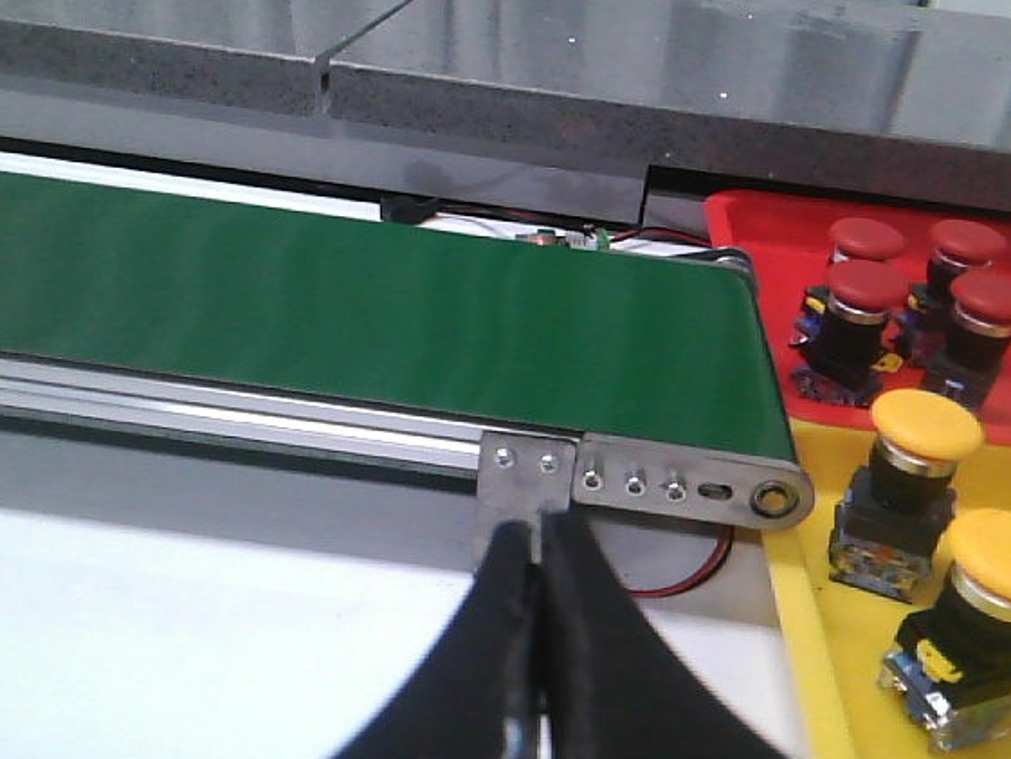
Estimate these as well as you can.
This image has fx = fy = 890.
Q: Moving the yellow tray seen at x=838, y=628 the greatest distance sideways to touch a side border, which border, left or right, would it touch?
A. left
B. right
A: A
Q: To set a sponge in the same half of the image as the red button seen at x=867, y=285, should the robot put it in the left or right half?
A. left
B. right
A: B
